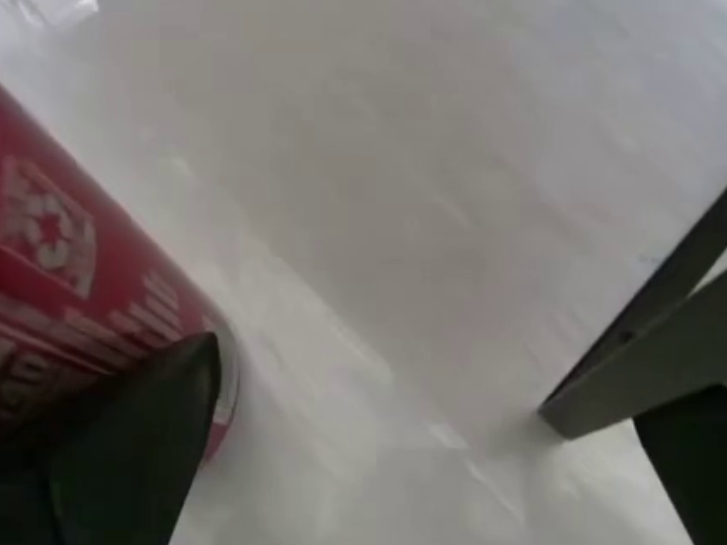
The three-part move needed to put the fingertips on the red Coca-Cola can is 0.054 metres to the left, 0.029 metres up and 0.036 metres back.
